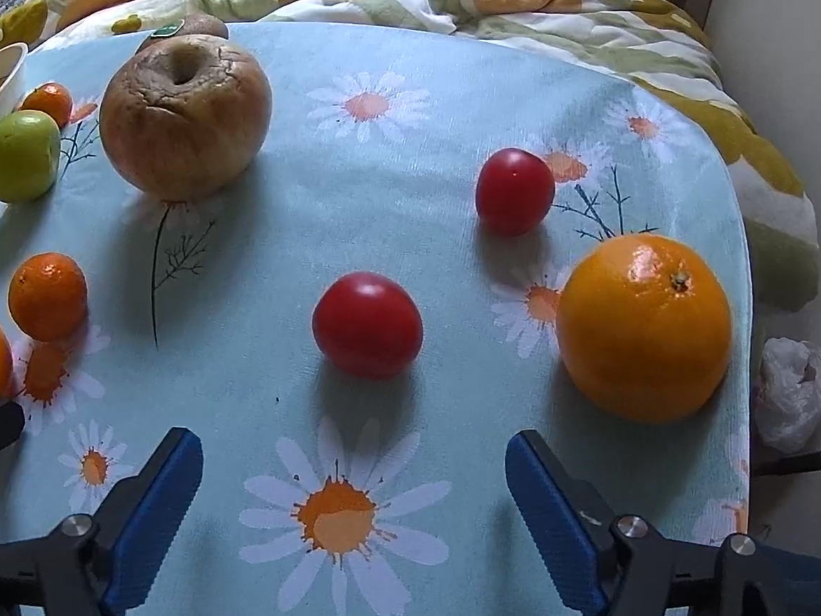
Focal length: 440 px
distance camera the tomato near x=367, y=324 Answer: ~125 mm
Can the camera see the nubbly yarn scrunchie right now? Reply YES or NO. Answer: NO
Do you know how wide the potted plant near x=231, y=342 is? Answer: I can't answer that: there isn't a potted plant in the photo.
